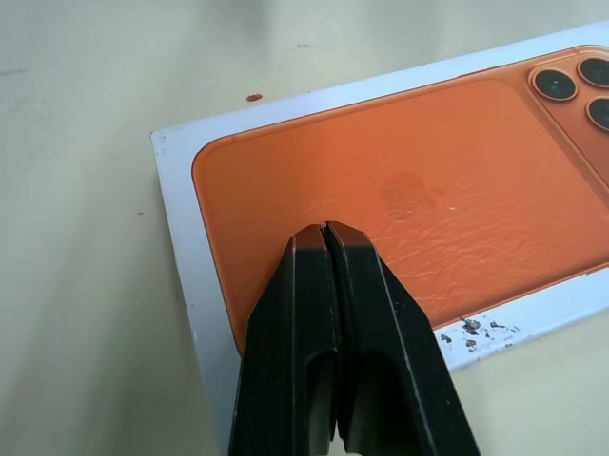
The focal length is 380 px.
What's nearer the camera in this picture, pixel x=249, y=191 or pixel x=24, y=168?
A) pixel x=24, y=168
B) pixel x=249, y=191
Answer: B
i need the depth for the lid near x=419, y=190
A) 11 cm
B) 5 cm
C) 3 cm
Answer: A
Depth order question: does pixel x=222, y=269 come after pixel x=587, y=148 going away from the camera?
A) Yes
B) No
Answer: B
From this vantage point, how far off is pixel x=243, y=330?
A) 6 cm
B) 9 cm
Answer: B
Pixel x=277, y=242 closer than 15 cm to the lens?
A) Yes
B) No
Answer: A
